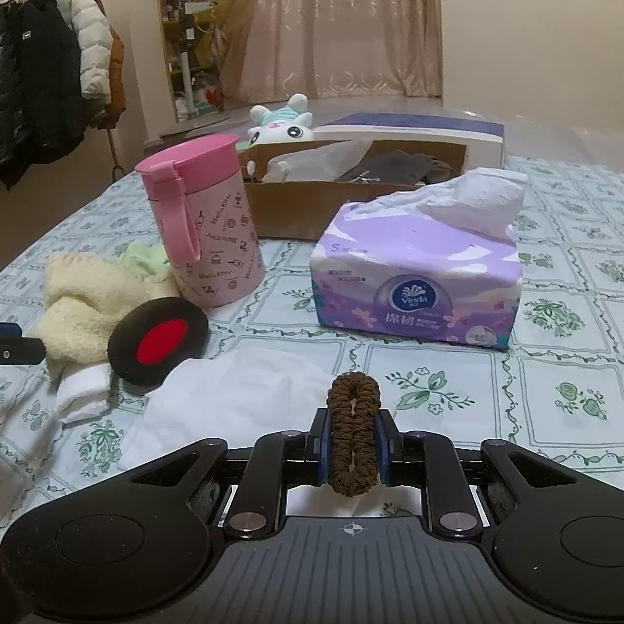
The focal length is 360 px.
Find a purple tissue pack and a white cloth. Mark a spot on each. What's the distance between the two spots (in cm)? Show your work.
Purple tissue pack: at (400, 274), depth ≈ 21.5 cm
White cloth: at (85, 384), depth ≈ 20.0 cm
Gap in the image plane ≈ 22.9 cm
Depth gap = 21.5 - 20.0 = 1.5 cm
Total distance = sqrt(gap in the image plane^2 + depth gap^2) = sqrt(22.9^2 + 1.5^2) = 22.9 cm
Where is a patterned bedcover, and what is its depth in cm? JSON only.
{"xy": [616, 378], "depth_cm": 20.0}
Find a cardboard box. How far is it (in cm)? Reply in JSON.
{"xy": [298, 211], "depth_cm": 34.7}
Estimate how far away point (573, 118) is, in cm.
102.2
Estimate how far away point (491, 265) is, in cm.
20.1
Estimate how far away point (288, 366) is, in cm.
21.2
